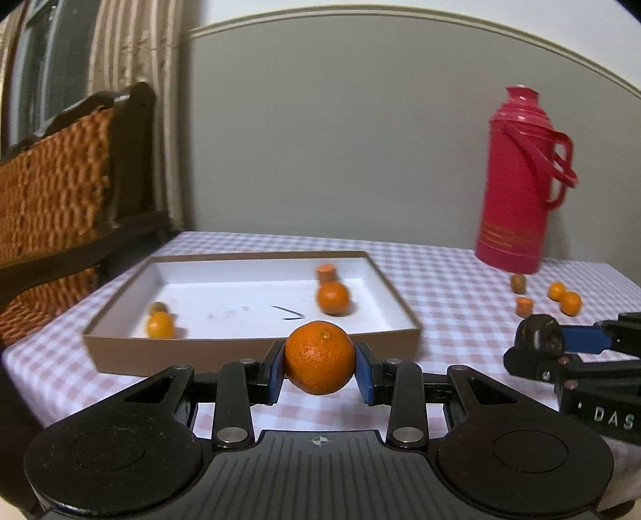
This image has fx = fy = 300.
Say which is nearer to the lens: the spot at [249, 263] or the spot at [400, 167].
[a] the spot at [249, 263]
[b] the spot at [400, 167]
[a] the spot at [249, 263]

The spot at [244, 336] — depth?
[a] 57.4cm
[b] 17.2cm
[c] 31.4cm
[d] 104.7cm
[c] 31.4cm

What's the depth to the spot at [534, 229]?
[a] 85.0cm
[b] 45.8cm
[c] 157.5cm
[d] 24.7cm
[b] 45.8cm

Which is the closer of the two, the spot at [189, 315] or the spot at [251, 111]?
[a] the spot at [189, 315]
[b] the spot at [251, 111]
[a] the spot at [189, 315]

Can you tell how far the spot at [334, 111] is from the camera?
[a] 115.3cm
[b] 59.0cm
[b] 59.0cm

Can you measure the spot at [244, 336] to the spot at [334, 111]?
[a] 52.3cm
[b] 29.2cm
[a] 52.3cm

